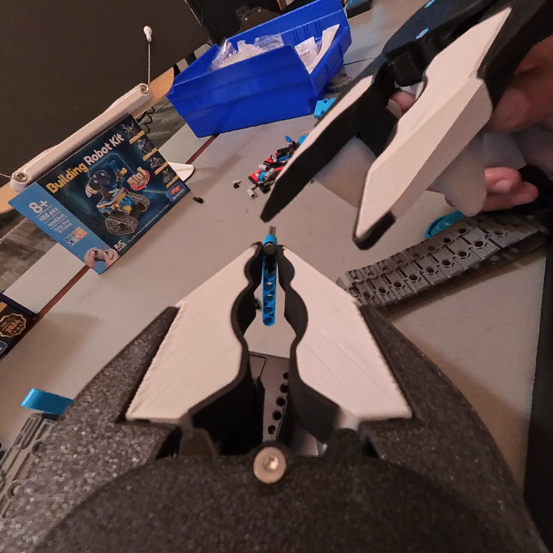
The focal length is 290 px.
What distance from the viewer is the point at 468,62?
10.4 centimetres

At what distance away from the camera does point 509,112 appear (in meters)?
0.131

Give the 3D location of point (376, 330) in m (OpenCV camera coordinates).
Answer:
(0.030, 0.016, 0.086)

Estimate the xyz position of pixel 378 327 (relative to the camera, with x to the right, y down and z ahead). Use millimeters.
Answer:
(31, 15, 87)

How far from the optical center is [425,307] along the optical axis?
205 millimetres

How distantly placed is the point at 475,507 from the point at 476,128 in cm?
10.9

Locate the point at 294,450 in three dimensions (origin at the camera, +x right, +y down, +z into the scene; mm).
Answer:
(11, 107, 180)

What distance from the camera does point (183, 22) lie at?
0.425m

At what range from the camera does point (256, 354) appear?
0.654 feet

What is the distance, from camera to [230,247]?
33.3cm

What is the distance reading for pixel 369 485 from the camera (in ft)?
0.161

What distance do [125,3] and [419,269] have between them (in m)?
0.499

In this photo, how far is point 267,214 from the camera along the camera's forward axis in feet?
0.569

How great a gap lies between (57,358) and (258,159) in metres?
0.369

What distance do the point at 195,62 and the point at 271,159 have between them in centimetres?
35.7

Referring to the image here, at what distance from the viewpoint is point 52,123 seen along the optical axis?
350 mm
